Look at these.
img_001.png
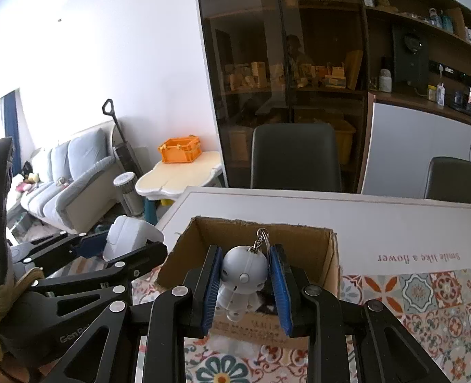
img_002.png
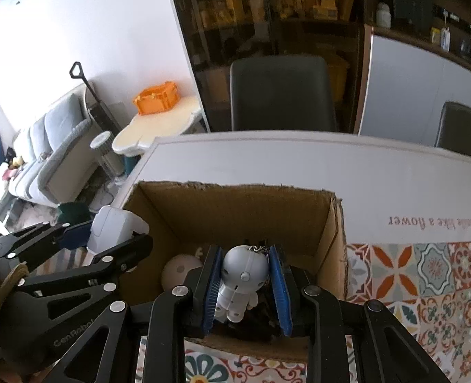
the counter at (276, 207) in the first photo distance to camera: 23 inches
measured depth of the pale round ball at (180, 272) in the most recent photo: 11 inches
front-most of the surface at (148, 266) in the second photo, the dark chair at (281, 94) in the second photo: the surface at (148, 266) in the second photo
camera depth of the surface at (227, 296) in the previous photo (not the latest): 4 inches
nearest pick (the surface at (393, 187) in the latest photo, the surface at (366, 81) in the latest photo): the surface at (393, 187) in the latest photo
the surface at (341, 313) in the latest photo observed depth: 2 inches
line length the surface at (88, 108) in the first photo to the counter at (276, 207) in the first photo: 94 inches
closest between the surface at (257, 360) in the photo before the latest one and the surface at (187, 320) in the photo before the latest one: the surface at (187, 320) in the photo before the latest one
